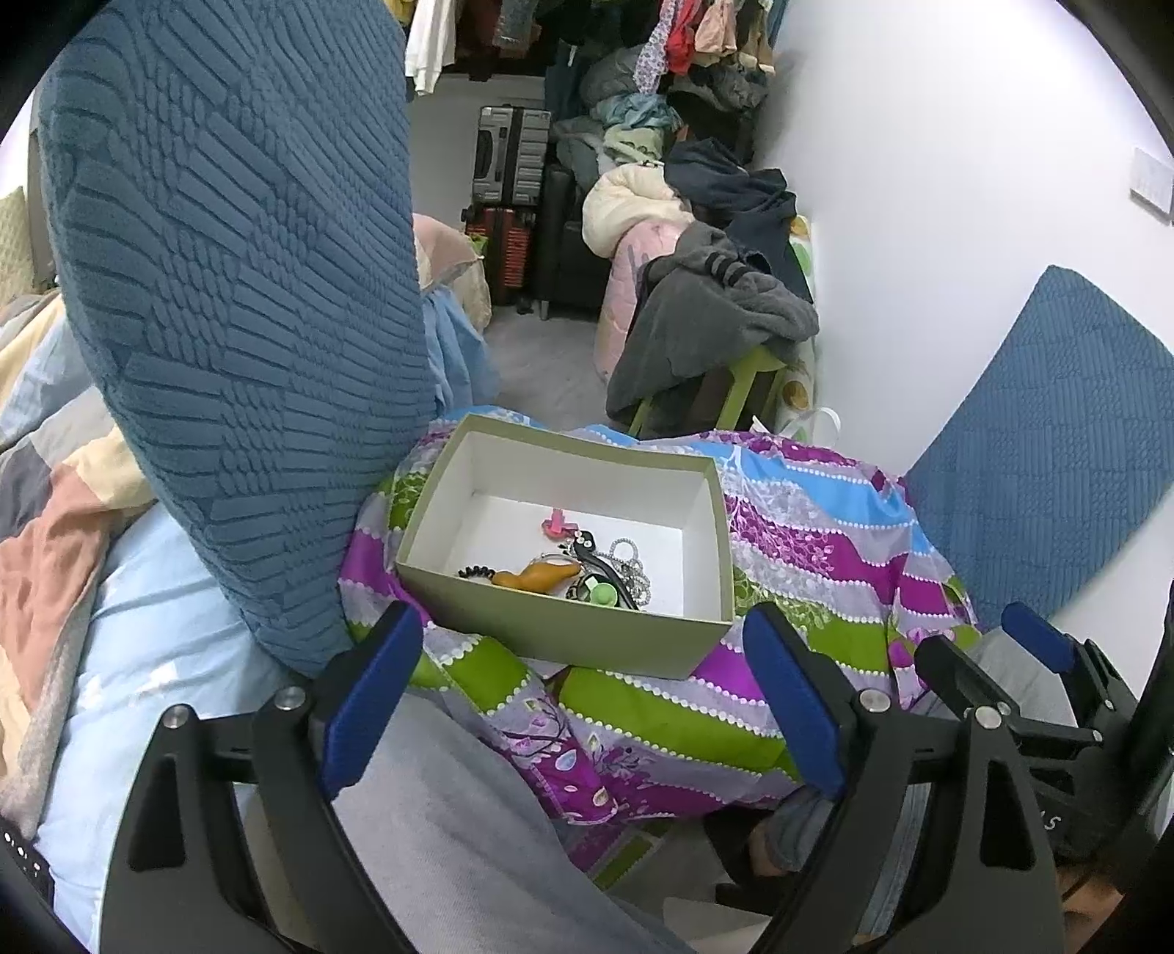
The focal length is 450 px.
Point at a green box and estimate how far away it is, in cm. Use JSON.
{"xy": [486, 498], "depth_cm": 48.0}
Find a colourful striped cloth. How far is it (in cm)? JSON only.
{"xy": [829, 541], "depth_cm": 49.8}
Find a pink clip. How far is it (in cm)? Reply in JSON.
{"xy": [556, 528], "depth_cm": 44.8}
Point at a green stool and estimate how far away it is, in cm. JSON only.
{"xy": [756, 359], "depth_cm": 85.1}
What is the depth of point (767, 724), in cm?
33.7
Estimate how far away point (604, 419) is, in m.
1.304
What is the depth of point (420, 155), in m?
1.652
